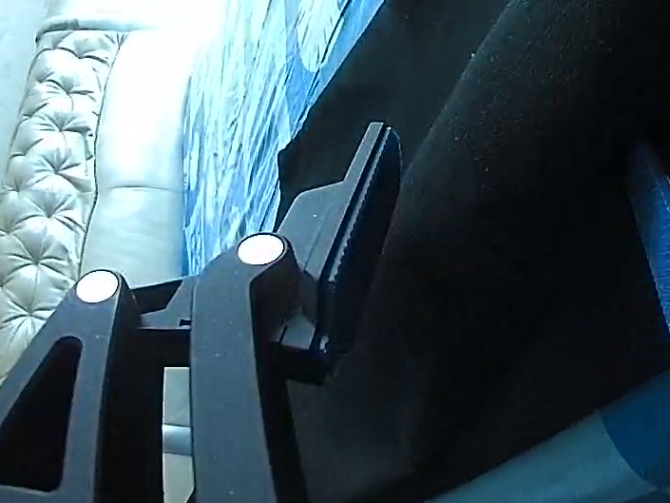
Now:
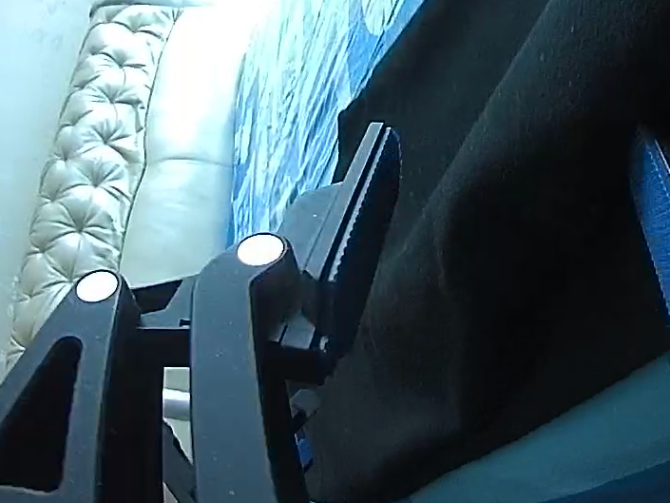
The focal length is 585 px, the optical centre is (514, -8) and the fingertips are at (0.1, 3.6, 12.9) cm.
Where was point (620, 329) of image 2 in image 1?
[574, 372]
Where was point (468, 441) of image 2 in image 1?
[425, 480]
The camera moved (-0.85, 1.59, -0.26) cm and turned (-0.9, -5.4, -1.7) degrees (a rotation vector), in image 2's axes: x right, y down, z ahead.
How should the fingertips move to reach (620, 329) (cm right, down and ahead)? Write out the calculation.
Same point in image 1: (574, 372)
Lens distortion: too large to triangulate
Depth by eye: about 13.2 cm
Right of the camera: about 2.7 cm
Down from the camera: about 8.8 cm
From the fingertips = (right, down, depth) - fingertips = (2.7, 8.8, 13.2) - (0.1, 3.6, 12.9) = (2.6, 5.2, 0.3) cm
Between the fingers? no
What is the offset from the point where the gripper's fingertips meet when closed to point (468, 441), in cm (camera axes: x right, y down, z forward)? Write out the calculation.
Same point in image 1: (425, 480)
Lens distortion: too large to triangulate
Depth by eye: about 17.1 cm
Right of the camera: about -1.8 cm
Down from the camera: about 16.8 cm
From the fingertips = (right, down, depth) - fingertips = (-1.8, 16.8, 17.1) - (0.1, 3.6, 12.9) = (-1.9, 13.2, 4.2) cm
Between the fingers? no
